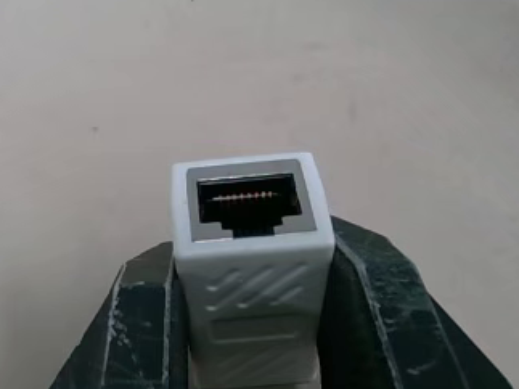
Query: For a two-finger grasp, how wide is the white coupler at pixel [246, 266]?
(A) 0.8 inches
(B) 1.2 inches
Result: (A) 0.8 inches
